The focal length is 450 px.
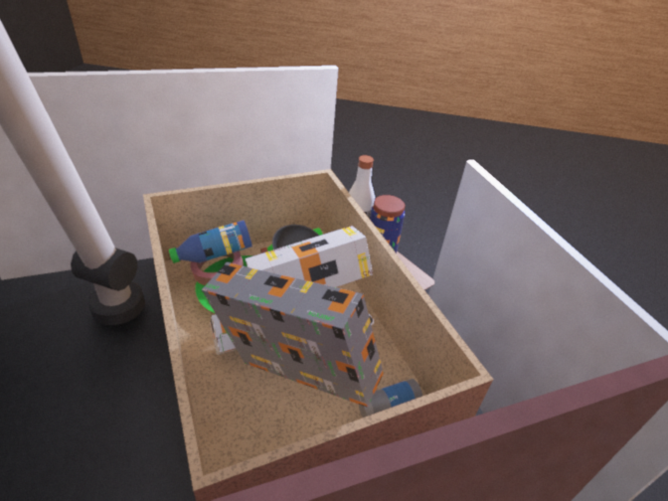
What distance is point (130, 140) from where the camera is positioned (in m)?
1.148

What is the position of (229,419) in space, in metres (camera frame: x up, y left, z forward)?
(-0.270, 0.167, 0.722)

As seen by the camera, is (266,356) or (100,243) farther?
(100,243)

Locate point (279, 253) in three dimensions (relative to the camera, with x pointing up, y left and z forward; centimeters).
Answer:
(-0.6, 9.4, 77.9)

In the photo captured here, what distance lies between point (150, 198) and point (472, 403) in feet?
2.280

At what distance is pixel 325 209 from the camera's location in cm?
107.9

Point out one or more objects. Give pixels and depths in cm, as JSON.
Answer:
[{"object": "bottle", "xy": [392, 397], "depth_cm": 72.2}, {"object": "box", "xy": [298, 330], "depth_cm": 55.4}]

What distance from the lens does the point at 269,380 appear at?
78.3 centimetres

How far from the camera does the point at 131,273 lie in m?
0.838

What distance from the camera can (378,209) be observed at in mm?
967

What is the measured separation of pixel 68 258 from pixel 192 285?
0.582 metres

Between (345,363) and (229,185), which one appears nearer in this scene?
(345,363)

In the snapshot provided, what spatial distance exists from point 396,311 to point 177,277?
46.9 cm

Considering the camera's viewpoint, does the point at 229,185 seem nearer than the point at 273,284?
No

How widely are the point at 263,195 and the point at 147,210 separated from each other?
0.799ft

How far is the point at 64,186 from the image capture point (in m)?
0.661

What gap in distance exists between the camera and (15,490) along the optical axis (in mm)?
629

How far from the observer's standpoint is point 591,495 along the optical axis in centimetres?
91.9
